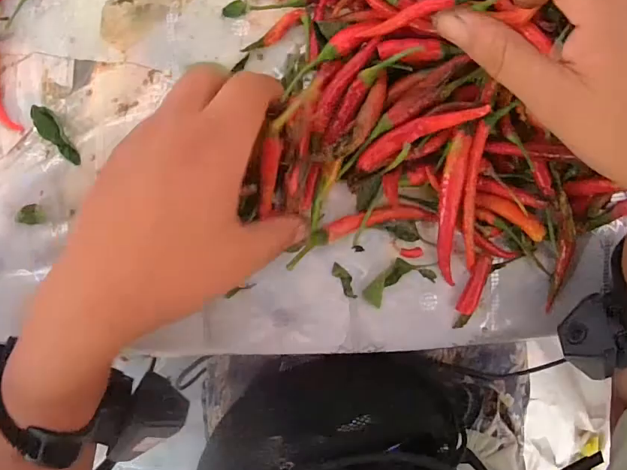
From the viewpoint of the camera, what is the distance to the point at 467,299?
24.9 cm

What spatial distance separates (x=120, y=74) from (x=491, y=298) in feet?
0.84

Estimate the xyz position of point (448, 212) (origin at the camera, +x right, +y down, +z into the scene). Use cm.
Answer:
(7.2, -1.1, 23.6)

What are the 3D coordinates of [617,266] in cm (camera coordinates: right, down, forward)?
(18.2, 1.8, 22.9)

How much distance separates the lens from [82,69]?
0.25 metres

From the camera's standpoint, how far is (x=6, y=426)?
0.578ft

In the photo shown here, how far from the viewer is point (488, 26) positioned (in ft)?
0.51

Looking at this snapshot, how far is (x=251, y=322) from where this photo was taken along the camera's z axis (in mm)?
257

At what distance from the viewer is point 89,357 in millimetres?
164

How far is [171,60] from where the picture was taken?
248 millimetres

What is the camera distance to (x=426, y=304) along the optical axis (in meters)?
0.25

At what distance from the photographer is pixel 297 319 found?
256 millimetres

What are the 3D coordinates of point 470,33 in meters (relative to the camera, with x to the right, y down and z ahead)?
(0.063, -0.076, 0.159)
